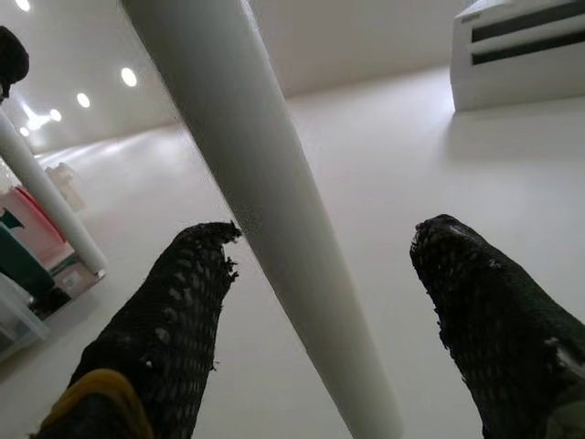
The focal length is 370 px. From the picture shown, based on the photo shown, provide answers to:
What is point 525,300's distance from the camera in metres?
0.064

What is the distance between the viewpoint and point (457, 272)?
0.079 m

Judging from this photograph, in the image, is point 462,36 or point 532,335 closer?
point 532,335

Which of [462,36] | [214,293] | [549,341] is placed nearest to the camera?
[549,341]

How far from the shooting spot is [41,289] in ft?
2.484

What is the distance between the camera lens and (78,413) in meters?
0.059

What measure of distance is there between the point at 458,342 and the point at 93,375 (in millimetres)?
70

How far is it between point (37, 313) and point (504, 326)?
0.886m

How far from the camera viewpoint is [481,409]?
7.1 cm

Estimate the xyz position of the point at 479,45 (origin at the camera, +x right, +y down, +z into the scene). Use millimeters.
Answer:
(414, -378, 819)

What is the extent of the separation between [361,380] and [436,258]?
4.5 cm

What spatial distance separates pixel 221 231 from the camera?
9.6 centimetres

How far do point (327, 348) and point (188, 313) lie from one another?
0.167 feet

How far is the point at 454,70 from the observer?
2.800 feet

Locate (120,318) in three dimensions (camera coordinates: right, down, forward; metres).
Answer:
(-0.030, 0.018, 0.065)

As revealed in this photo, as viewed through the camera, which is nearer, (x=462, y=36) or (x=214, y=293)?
(x=214, y=293)

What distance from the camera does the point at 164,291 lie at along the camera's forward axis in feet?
0.226

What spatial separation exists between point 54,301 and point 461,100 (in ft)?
3.312

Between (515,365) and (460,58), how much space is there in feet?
3.056

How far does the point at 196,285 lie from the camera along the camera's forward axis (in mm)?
75

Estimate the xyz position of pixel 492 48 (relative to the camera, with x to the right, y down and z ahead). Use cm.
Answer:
(44.0, -37.0, 81.4)

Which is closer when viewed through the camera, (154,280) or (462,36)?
(154,280)

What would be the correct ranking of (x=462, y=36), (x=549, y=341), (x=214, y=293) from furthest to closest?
(x=462, y=36)
(x=214, y=293)
(x=549, y=341)
